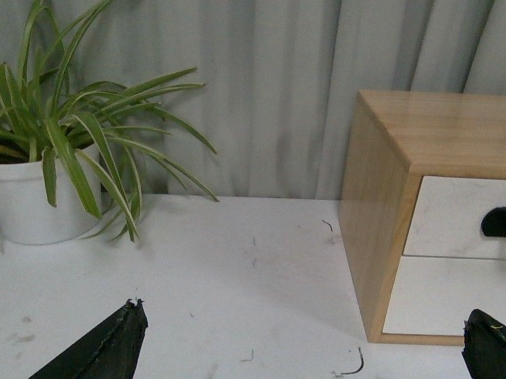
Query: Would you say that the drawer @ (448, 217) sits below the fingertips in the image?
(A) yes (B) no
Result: (B) no
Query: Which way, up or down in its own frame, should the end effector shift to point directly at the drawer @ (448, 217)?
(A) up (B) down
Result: (B) down
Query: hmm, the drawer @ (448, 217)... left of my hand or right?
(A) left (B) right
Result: (B) right
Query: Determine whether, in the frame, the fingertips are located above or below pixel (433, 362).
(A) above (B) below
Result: (A) above
